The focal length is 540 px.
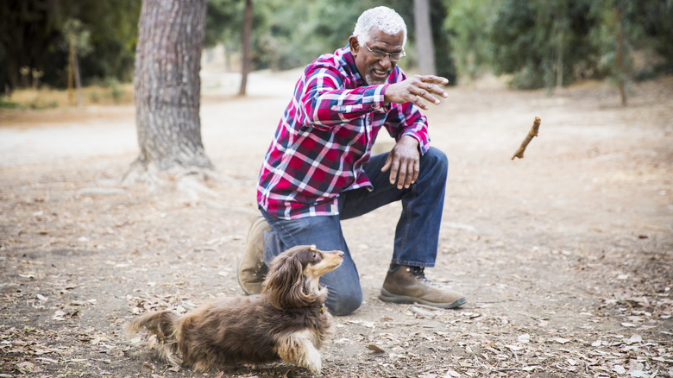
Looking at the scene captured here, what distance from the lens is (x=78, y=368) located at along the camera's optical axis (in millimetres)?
2797

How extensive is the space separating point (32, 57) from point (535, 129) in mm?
29147

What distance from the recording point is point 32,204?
21.6ft

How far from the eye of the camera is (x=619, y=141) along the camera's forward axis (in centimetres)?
1111

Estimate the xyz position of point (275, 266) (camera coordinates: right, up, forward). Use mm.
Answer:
(-317, -402, 2816)

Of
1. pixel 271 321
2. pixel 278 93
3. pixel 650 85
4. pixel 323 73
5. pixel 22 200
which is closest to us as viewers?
pixel 271 321

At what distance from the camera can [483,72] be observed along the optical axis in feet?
96.8

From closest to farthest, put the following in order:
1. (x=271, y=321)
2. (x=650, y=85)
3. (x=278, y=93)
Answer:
1. (x=271, y=321)
2. (x=650, y=85)
3. (x=278, y=93)

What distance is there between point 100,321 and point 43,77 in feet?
94.5

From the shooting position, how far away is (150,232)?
5.55 meters

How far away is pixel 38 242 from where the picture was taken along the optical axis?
16.5ft

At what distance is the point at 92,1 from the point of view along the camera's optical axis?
71.5 ft

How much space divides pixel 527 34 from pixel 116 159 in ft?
62.0

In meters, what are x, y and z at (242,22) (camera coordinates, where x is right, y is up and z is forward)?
(-5.01, 8.89, 28.94)

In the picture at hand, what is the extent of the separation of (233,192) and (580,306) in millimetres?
4734

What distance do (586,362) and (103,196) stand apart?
19.5ft

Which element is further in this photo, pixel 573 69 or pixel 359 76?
pixel 573 69

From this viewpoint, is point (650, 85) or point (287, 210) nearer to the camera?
point (287, 210)

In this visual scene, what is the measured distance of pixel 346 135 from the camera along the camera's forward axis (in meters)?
3.47

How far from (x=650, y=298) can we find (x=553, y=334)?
44.9 inches

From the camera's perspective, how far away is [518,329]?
3.44 m

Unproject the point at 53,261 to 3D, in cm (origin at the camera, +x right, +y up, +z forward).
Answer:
(-234, -60, 448)

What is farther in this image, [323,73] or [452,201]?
[452,201]
